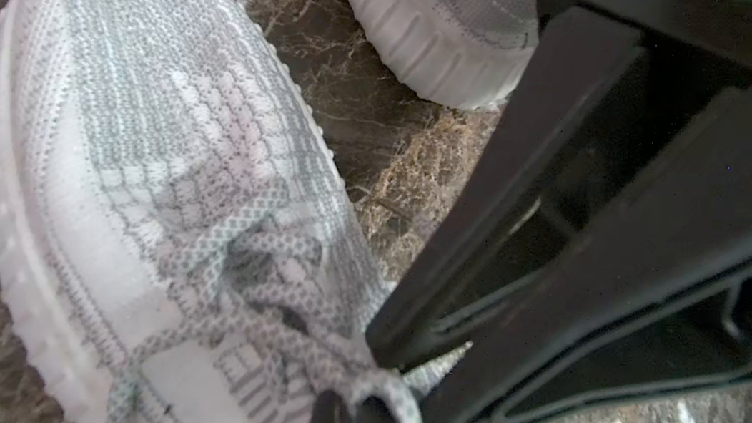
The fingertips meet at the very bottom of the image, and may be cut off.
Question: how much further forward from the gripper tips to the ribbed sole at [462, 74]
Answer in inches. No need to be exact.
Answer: About 4in.

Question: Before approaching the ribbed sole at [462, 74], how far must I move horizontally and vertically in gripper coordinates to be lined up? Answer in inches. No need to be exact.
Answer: Right: 2in / up: 1in.

